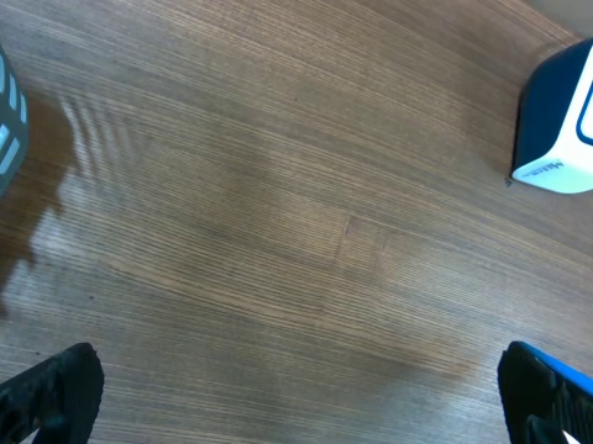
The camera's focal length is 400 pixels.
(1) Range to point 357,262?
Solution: approx. 13.0 inches
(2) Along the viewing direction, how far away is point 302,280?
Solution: approx. 12.4 inches
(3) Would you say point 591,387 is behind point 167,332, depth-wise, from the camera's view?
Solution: no
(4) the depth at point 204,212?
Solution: approx. 11.8 inches
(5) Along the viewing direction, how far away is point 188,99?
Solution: approx. 12.0 inches
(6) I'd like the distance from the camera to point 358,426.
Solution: approx. 12.5 inches
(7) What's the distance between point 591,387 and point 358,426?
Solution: approx. 11.1 inches
